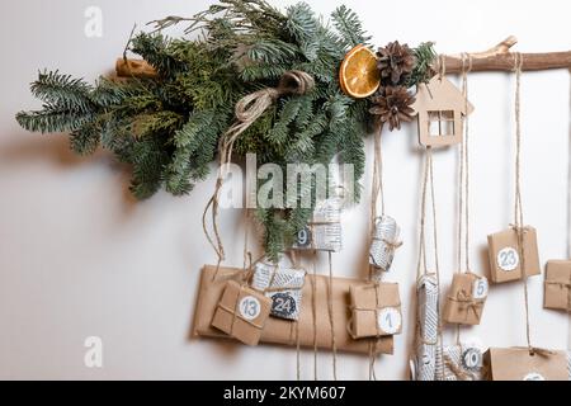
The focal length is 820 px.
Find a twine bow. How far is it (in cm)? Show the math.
Position in the image: (237, 128)
Edge pixels: (215, 275), (293, 70)
Size in pixels = sqrt((293 - 215)^2 + (275 - 70)^2) = 219 px
Physical size: about 25.6 cm
Depth = focal length * physical size / size in pixels = 820 * 25.6 / 219 = 95.9 cm
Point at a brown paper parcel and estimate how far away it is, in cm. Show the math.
Position in the image: (289, 326)
Edge pixels: (198, 298), (391, 336)
Size in pixels = sqrt((391 - 198)^2 + (336 - 298)^2) = 197 px
Physical size: about 24.7 cm
Depth = focal length * physical size / size in pixels = 820 * 24.7 / 197 = 102.8 cm
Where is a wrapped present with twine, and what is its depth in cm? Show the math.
Position in the image: (426, 329)
Edge pixels: (424, 379), (429, 274)
Size in pixels = sqrt((429 - 424)^2 + (379 - 274)^2) = 105 px
Physical size: about 12.9 cm
Depth = focal length * physical size / size in pixels = 820 * 12.9 / 105 = 100.7 cm
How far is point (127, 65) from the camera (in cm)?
102.0
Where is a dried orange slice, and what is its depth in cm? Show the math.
Position in the image: (359, 72)
Edge pixels: (358, 98), (360, 45)
Size in pixels = sqrt((360 - 358)^2 + (98 - 45)^2) = 53 px
Physical size: about 6.3 cm
Depth = focal length * physical size / size in pixels = 820 * 6.3 / 53 = 97.5 cm
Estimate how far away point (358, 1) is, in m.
1.047
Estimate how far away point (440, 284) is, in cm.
104.2
